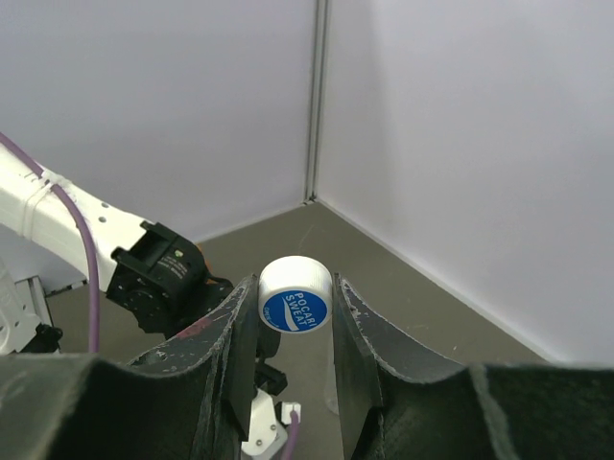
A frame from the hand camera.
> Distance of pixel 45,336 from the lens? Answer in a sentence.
Along the camera's viewing axis, pixel 45,336 is 518 millimeters out.
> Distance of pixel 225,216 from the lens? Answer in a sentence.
Along the camera's viewing axis, pixel 225,216 is 1024 millimeters out.
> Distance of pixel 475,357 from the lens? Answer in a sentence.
Along the camera's viewing axis, pixel 475,357 is 686 millimeters out.
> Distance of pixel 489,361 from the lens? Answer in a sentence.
Along the camera's viewing axis, pixel 489,361 is 680 millimeters out.
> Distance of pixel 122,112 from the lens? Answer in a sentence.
Along the camera's viewing axis, pixel 122,112 is 741 millimeters out.
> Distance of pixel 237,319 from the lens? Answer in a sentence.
Along the camera's viewing axis, pixel 237,319 is 99 millimeters out.
